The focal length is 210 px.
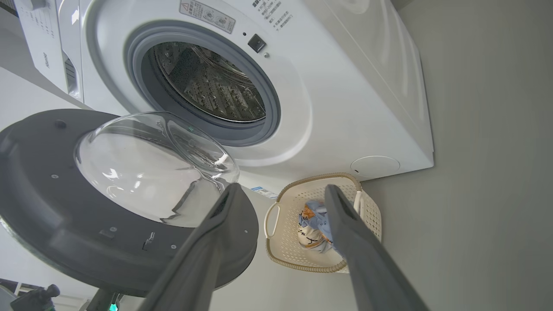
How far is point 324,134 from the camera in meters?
0.439

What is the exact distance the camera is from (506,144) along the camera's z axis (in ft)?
1.292

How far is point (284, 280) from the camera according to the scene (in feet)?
2.077

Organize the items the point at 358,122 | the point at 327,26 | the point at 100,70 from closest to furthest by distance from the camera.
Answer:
the point at 327,26
the point at 358,122
the point at 100,70

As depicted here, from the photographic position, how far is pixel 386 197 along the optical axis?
1.733 ft

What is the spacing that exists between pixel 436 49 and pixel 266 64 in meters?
0.609

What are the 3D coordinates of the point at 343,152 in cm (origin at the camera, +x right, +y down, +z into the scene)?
(14.8, -0.9, 47.8)

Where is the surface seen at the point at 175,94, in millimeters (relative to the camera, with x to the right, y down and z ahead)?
(-261, -158, 546)

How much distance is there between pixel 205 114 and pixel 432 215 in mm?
597

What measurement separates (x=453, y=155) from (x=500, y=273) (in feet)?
0.773

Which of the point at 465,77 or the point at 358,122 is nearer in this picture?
the point at 358,122

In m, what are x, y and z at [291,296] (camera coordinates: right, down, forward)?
(0.040, 0.387, 0.588)

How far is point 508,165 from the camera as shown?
1.237ft

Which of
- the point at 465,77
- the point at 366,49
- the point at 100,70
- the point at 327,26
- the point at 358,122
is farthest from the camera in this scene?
the point at 465,77

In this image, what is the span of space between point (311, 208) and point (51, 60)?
0.721 metres

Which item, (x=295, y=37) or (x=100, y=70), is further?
(x=100, y=70)

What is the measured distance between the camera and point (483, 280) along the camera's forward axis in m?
0.330

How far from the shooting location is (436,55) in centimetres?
62.8

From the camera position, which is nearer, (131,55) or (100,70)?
(131,55)

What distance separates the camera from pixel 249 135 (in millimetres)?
551

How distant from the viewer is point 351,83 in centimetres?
32.1

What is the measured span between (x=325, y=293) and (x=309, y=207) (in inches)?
8.56

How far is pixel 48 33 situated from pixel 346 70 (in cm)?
56.0
